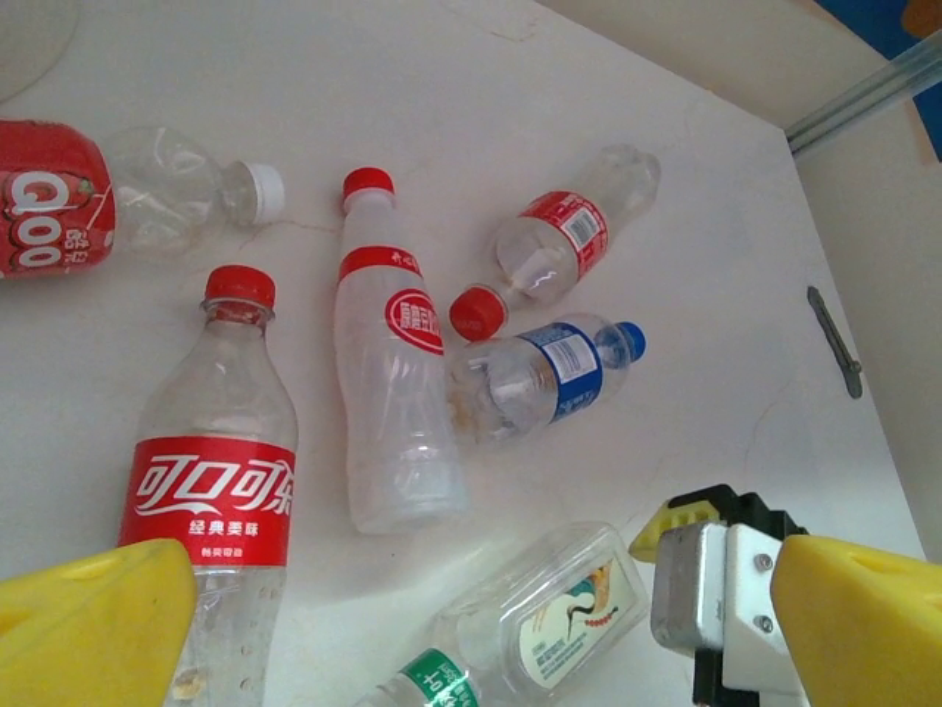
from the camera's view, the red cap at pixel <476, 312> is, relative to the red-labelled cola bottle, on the right.
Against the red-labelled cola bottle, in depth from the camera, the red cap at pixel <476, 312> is farther.
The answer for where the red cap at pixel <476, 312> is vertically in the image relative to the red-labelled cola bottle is up.
